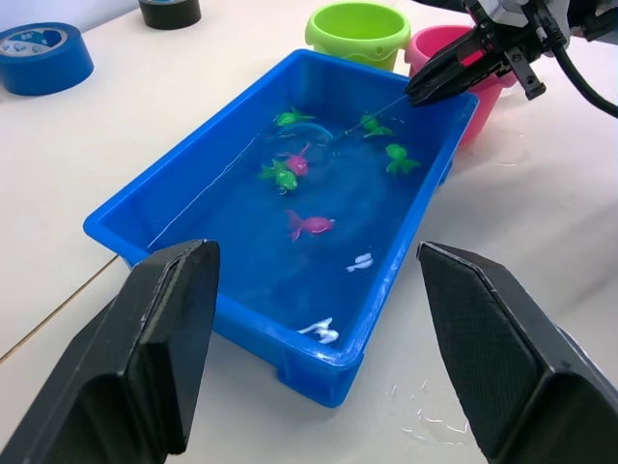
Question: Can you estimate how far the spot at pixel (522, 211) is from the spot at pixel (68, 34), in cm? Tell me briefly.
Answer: About 62.4 cm, straight-line.

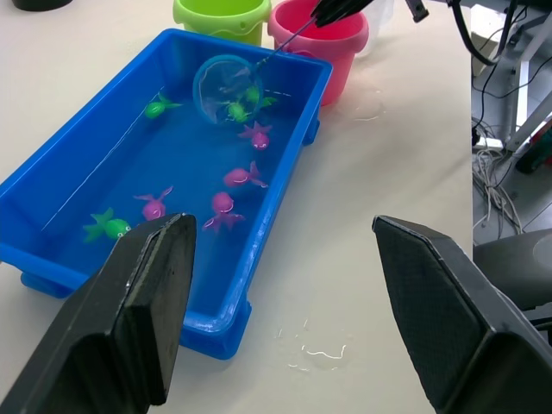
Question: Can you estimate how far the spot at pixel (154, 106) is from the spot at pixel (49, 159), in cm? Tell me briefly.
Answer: About 13.5 cm, straight-line.

